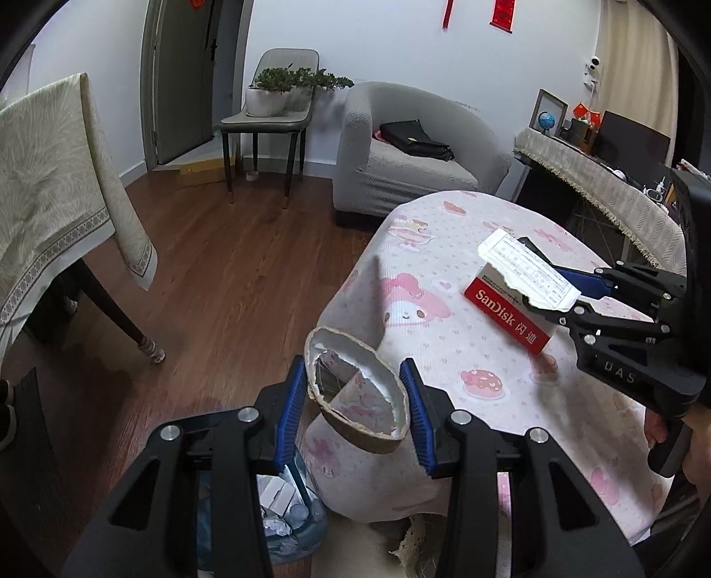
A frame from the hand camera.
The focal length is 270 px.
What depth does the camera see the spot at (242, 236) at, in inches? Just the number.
42
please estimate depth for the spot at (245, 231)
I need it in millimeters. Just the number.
1085
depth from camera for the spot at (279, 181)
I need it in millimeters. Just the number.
1491
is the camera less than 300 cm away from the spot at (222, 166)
yes
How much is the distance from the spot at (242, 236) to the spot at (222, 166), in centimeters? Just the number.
69
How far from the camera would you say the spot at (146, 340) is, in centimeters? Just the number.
56
